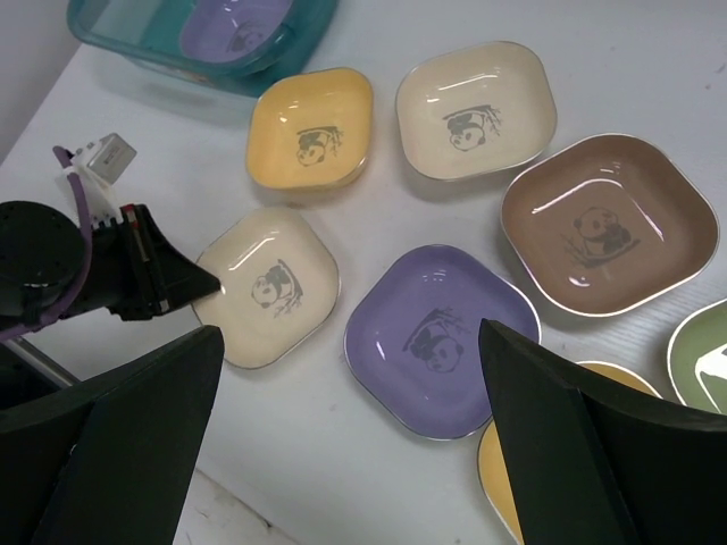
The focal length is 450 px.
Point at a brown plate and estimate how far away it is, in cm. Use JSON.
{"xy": [607, 226], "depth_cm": 38.6}
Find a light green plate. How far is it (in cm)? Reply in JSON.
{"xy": [698, 345], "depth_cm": 33.3}
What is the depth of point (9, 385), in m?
0.495
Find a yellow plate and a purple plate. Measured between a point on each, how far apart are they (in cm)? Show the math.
Yellow plate: at (309, 139), depth ≈ 50.8 cm
Purple plate: at (412, 351), depth ≈ 40.3 cm
Offset across the image ≈ 24.7 cm
Depth offset = 50.8 − 40.3 = 10.5 cm
Straight-line distance = √(offset across the image² + depth offset²) = √(24.7² + 10.5²) = 26.8 cm
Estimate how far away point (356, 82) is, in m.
0.482
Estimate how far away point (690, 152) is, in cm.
38.9
